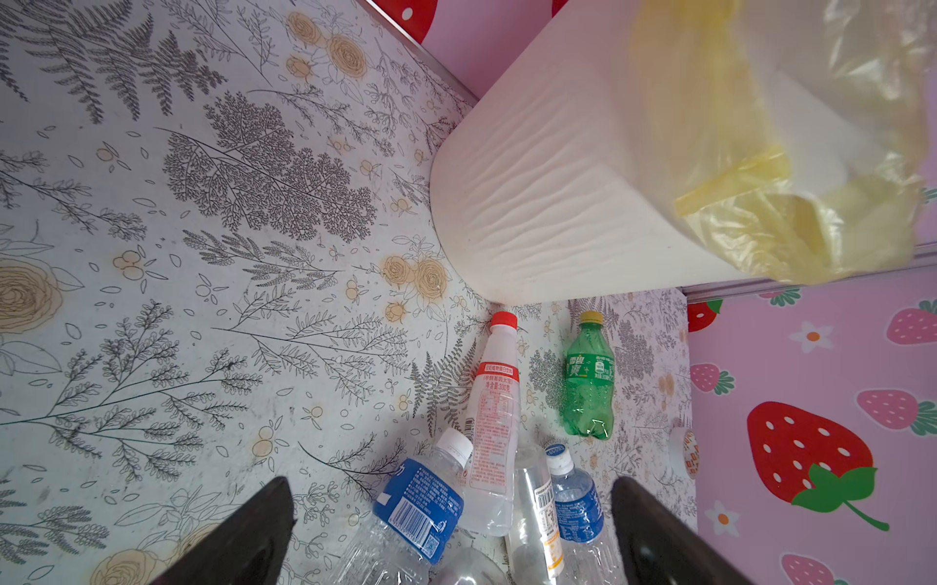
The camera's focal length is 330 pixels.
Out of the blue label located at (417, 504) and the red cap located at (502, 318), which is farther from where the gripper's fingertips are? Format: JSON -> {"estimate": "red cap"}
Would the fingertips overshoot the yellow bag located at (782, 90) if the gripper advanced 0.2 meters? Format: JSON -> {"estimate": true}
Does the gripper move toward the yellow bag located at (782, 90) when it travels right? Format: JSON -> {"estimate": true}
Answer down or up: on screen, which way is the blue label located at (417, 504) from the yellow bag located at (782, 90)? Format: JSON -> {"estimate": "down"}
